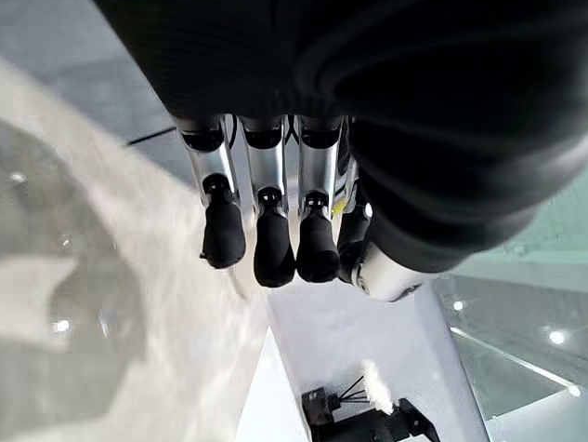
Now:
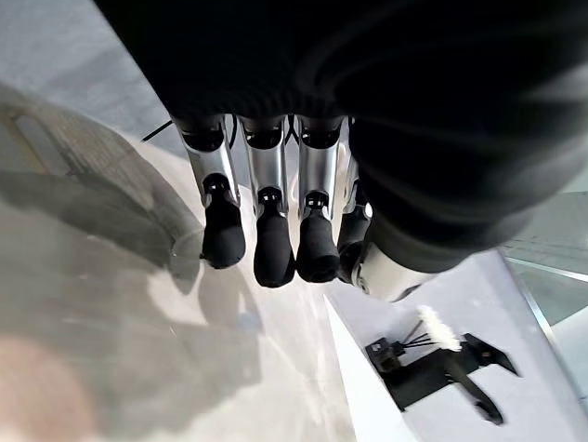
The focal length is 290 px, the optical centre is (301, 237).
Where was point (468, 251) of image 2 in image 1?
on the gripper
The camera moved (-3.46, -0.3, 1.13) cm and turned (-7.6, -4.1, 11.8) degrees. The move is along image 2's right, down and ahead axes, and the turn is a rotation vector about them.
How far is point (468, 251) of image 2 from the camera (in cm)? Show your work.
Match in image 1: it moves with the camera, so can't triangulate
Estimated depth: about 7.3 cm
